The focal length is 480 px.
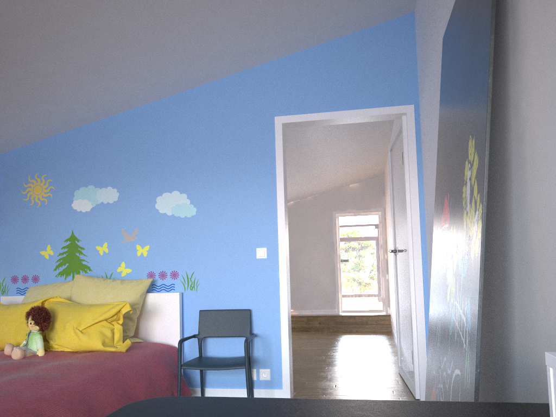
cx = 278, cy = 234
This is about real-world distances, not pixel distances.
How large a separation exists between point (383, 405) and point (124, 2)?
2.63 meters

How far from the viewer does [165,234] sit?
149 inches

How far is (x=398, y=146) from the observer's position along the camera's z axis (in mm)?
3883

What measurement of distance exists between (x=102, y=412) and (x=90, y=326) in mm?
819

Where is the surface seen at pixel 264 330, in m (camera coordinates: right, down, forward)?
(-0.10, 0.72, 3.60)

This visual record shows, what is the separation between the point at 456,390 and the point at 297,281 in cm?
870

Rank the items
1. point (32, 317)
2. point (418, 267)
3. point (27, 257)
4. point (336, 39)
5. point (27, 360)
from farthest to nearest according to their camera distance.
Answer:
1. point (27, 257)
2. point (336, 39)
3. point (418, 267)
4. point (32, 317)
5. point (27, 360)

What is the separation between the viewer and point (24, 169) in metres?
4.06

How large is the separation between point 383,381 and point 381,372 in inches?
14.8

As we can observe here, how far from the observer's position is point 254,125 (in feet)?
12.2

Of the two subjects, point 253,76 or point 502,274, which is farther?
point 253,76

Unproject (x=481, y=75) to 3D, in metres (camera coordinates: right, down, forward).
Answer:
(0.57, -0.45, 1.36)

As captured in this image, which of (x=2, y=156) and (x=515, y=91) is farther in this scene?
(x=2, y=156)

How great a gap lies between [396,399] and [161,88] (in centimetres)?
291

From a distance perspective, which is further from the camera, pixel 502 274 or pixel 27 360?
pixel 27 360

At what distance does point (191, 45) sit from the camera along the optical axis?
3214 millimetres

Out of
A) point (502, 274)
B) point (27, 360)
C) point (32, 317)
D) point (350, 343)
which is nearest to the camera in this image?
point (502, 274)

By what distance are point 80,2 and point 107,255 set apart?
1961mm

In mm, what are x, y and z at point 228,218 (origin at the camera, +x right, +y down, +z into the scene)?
(-383, -127, 3708)

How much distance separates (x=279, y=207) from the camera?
363 centimetres

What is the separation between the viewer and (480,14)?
1.41m

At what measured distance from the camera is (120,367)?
2830mm

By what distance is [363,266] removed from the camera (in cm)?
995
